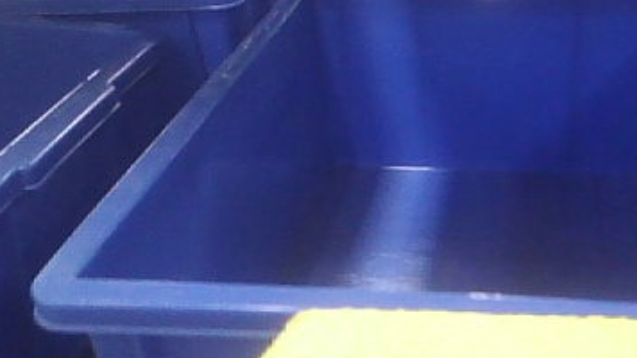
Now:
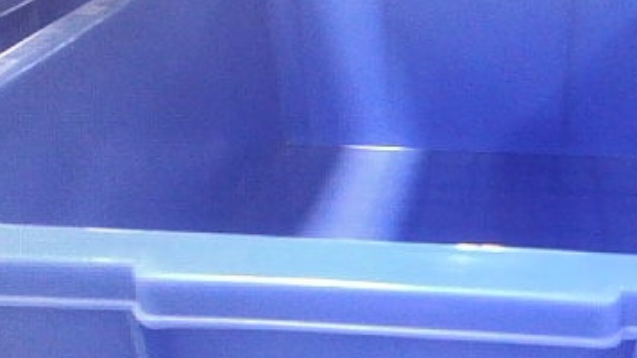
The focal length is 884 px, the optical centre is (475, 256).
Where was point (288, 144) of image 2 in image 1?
[338, 166]
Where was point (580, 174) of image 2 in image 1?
[583, 192]
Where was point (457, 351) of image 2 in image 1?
hidden
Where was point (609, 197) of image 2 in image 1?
[606, 213]
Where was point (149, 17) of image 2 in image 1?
[245, 89]
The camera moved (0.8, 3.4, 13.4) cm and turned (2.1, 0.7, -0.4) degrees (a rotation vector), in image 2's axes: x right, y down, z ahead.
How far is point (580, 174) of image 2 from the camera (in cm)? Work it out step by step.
In image 1: (583, 192)
Lens distortion: small
Corrected for the turn = (583, 192) rotated by (-2.1, -0.7, 0.4) degrees = (572, 225)
Disparity in y = 225 - 174 = 51 px
Pixels from centre = 225 - 256 = -31 px
Depth = (focal length × move down - pixels from centre × move ahead) / disparity = (884 × 3.4 - (-31) × 13.4) / 51 = (3005.6 - (-415.4)) / 51 = 3421 / 51 = 67.1 cm
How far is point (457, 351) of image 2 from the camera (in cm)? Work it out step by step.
In image 1: hidden, so can't triangulate
Depth by eye ≈ 23.9 cm
